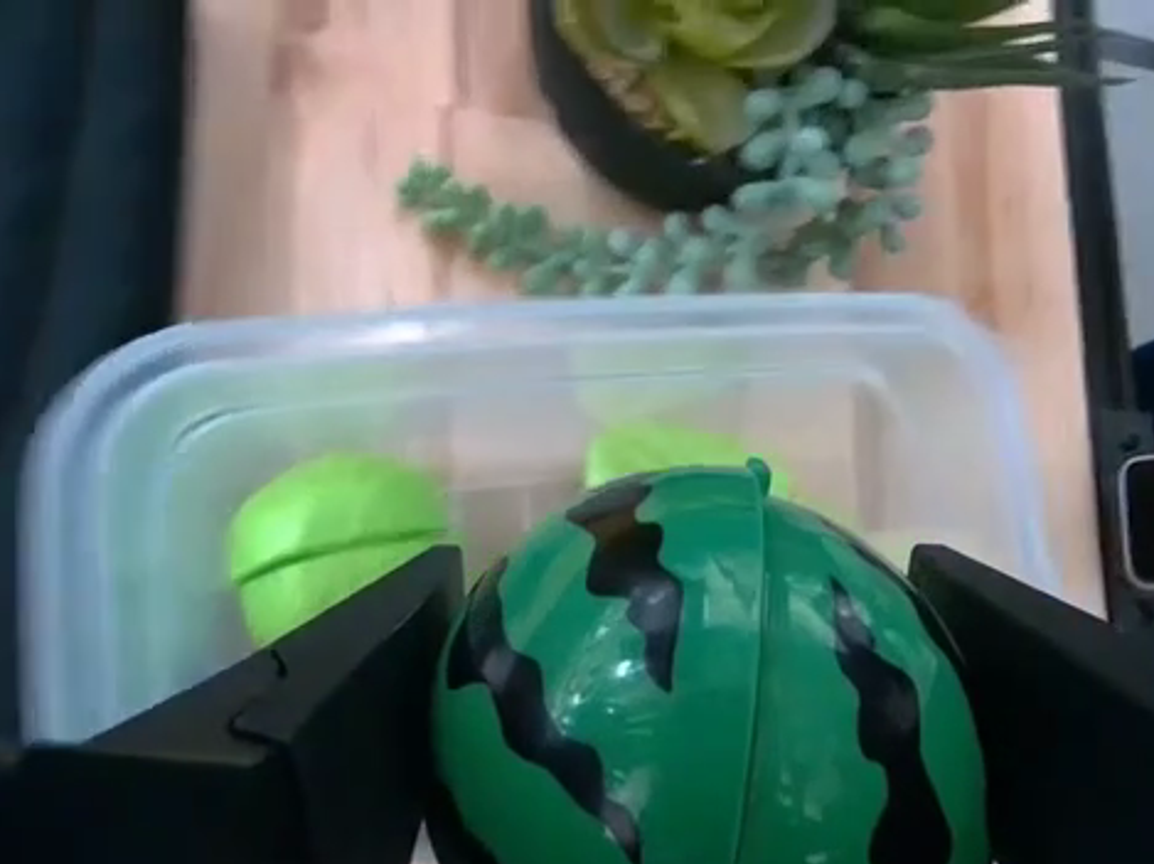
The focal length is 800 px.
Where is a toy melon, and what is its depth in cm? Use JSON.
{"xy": [704, 678], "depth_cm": 7.1}
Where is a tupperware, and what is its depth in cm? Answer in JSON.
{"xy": [109, 468], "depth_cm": 11.6}
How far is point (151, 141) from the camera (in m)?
0.190
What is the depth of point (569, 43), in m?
0.177
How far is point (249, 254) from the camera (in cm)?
20.6
